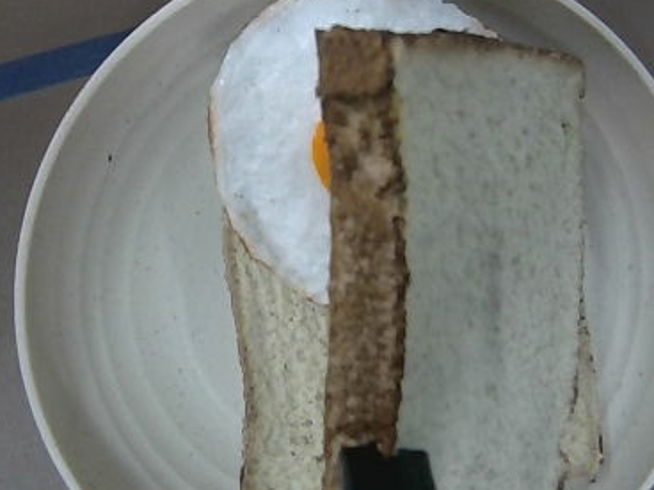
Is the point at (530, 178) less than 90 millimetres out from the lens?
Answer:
No.
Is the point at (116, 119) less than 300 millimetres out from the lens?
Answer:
Yes.
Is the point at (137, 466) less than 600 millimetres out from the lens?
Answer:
Yes.
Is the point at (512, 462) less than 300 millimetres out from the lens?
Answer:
Yes.
